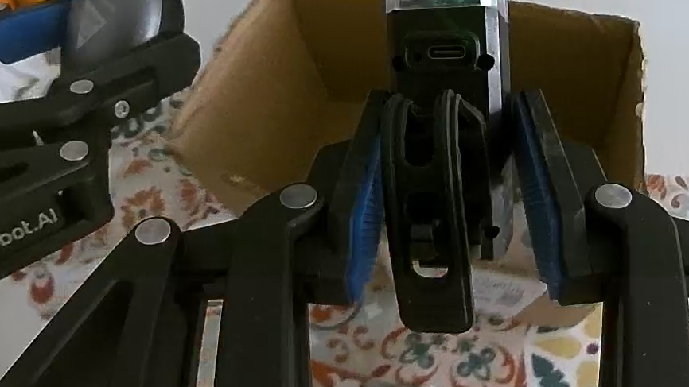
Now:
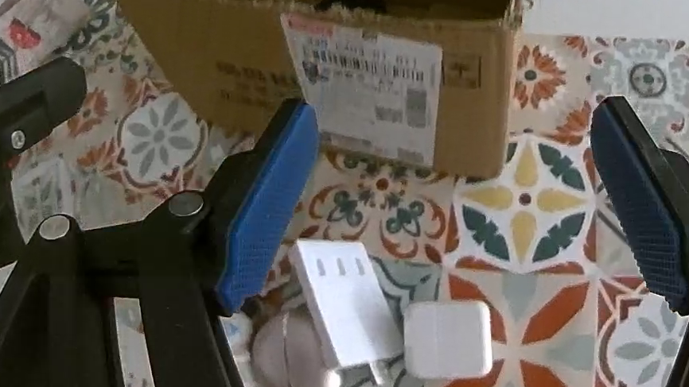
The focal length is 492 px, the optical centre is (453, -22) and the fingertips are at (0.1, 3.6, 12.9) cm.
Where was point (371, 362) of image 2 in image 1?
out of view
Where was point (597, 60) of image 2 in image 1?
[675, 204]
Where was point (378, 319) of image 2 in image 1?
out of view
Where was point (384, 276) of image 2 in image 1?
out of view
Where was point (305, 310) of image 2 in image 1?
out of view
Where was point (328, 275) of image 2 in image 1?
out of view
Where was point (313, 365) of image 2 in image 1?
out of view
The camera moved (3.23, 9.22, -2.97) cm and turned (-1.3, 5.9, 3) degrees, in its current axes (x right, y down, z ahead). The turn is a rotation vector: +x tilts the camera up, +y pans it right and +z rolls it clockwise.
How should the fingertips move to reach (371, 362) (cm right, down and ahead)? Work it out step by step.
Same point in image 1: out of view, so can't triangulate
Depth ≈ 19.2 cm
Right of the camera ≈ -4.2 cm
Down from the camera ≈ 19.7 cm
Offset = (right, down, depth) − fingertips = (-4.2, 19.7, 19.2) − (0.1, 3.6, 12.9) = (-4.3, 16.1, 6.3) cm
Between the fingers? no
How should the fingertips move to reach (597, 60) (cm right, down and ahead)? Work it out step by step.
Same point in image 1: (675, 204)
Lens distortion: too large to triangulate
Depth ≈ 36.8 cm
Right of the camera ≈ 11.2 cm
Down from the camera ≈ 6.4 cm
Offset = (right, down, depth) − fingertips = (11.2, 6.4, 36.8) − (0.1, 3.6, 12.9) = (11.1, 2.8, 23.9) cm
Between the fingers? no
